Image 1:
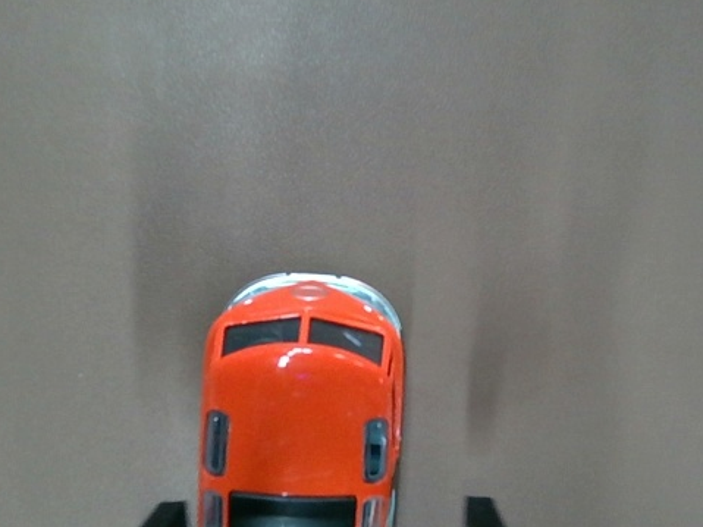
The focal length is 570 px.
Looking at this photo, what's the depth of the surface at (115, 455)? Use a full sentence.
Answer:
The depth of the surface at (115, 455) is 16.4 centimeters.
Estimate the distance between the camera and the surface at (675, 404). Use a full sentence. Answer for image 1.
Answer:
The distance from the camera to the surface at (675, 404) is 16.6 centimeters.
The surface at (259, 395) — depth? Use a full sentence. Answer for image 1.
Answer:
Looking through the camera, the surface at (259, 395) is about 11.8 centimeters away.
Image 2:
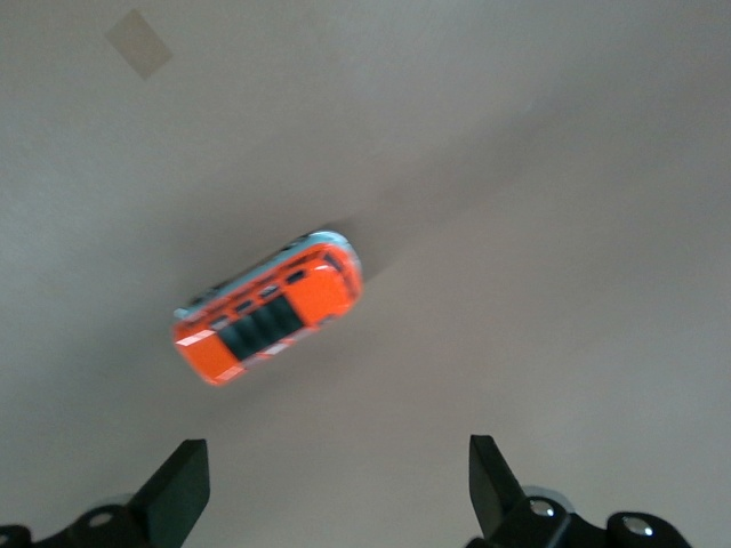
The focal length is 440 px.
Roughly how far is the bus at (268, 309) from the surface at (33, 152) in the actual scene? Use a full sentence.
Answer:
The 3D distance between the bus at (268, 309) and the surface at (33, 152) comes to 16.4 centimeters.
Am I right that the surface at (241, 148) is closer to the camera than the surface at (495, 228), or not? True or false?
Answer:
true
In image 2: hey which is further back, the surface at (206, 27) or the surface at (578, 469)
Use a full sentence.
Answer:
Looking at the surface at (206, 27) and the surface at (578, 469), the one further back is the surface at (578, 469).
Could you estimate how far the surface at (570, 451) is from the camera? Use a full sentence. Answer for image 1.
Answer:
The camera sees the surface at (570, 451) at a depth of 16.7 centimeters.
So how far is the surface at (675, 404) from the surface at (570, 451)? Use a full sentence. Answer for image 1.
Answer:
The segment joining the surface at (675, 404) and the surface at (570, 451) has a length of 3.5 centimeters.
